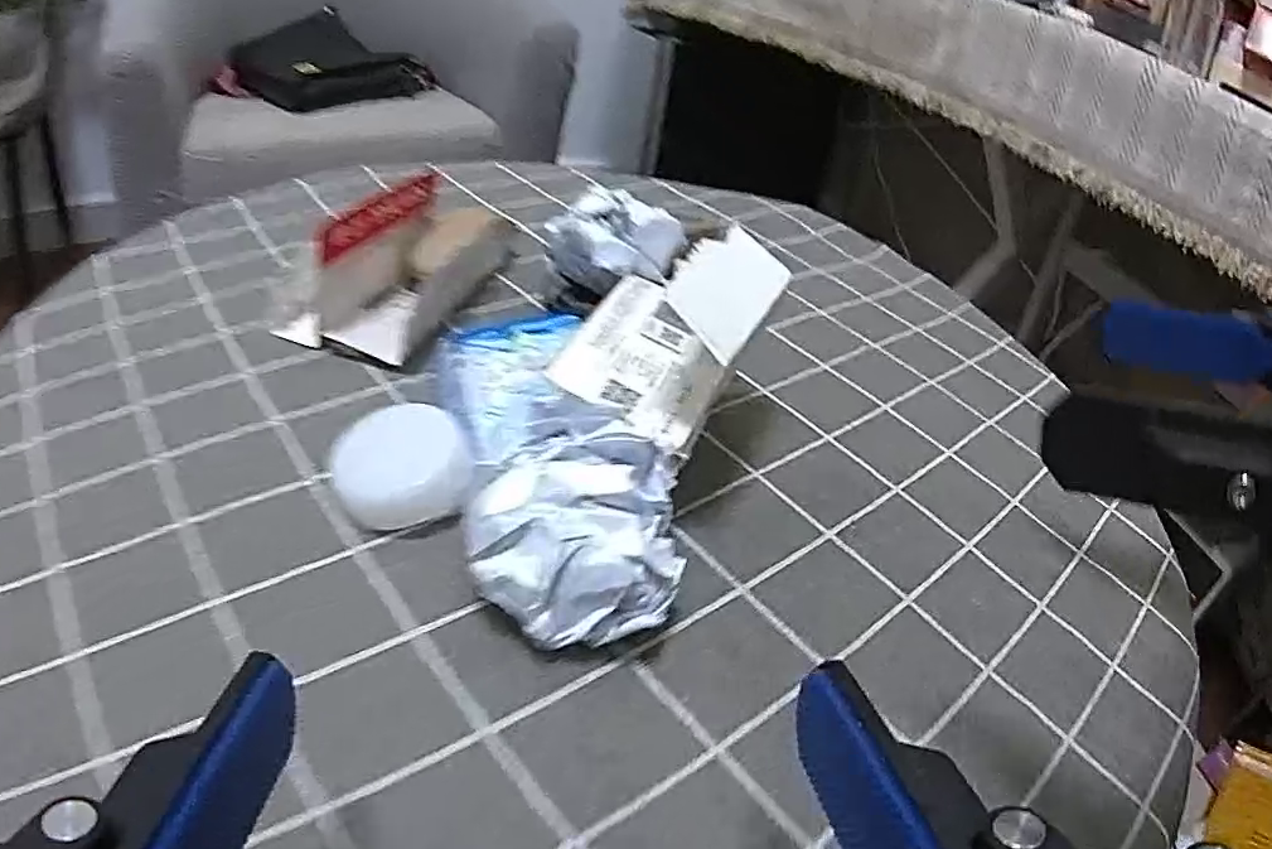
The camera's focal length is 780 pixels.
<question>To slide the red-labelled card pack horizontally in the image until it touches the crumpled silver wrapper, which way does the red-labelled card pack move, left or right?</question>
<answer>right</answer>
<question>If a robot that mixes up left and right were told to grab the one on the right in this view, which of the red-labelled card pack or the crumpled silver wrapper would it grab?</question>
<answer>the red-labelled card pack</answer>
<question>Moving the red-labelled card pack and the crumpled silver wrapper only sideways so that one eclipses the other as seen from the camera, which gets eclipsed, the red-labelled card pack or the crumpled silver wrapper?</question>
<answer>the red-labelled card pack</answer>
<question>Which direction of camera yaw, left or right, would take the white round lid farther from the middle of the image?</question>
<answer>right</answer>
